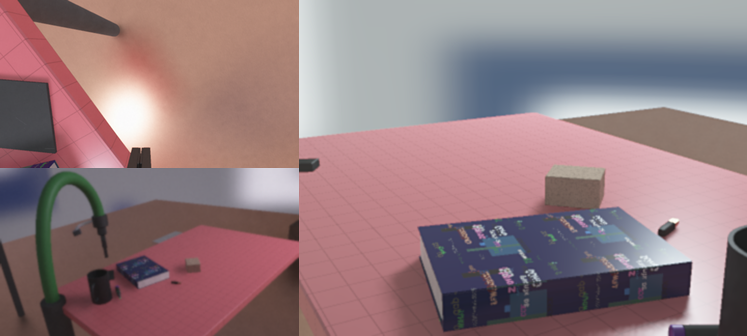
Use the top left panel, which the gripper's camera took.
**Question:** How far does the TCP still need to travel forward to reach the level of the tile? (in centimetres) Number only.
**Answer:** 2.7

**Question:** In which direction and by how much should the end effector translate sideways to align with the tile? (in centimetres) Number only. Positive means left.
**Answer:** 13.8

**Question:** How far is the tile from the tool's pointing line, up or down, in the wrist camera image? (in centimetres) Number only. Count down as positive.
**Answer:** -2.8

